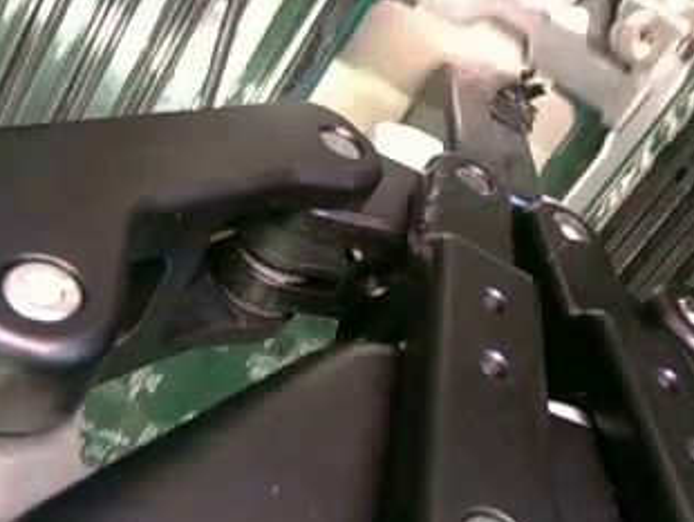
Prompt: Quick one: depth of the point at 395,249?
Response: about 115 mm

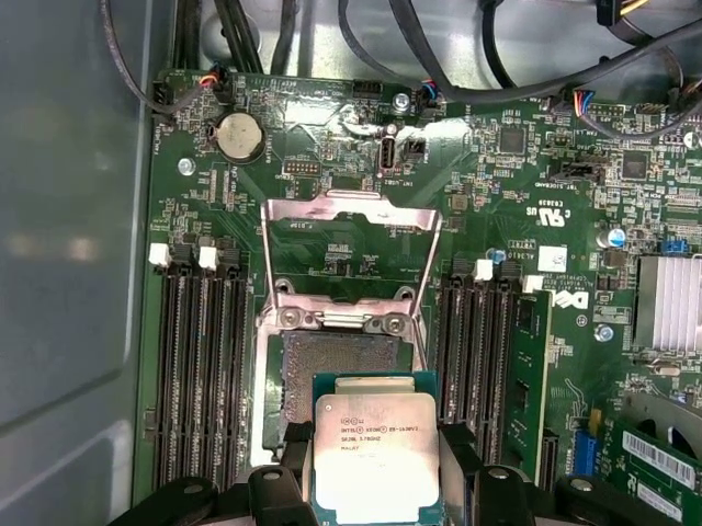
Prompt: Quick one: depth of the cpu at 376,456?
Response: about 141 mm

